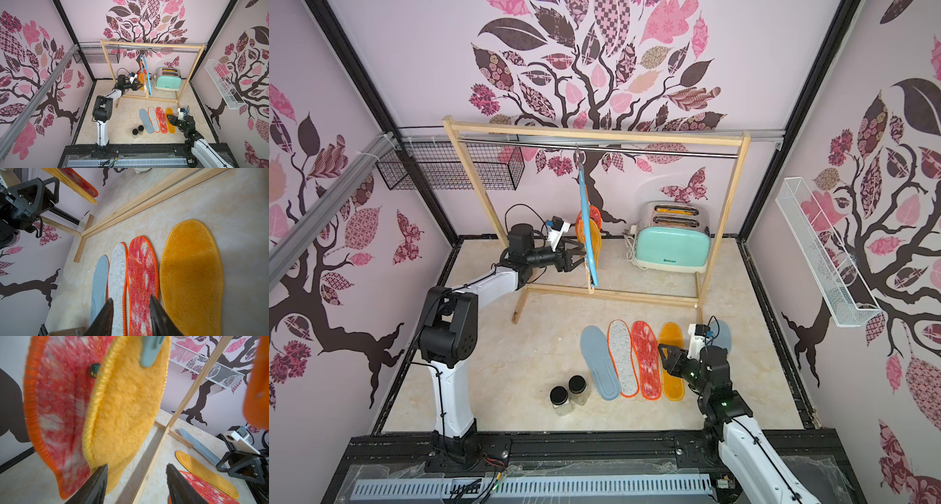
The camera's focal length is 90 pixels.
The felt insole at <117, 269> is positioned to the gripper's left.
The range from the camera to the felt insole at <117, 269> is 23.8 centimetres.
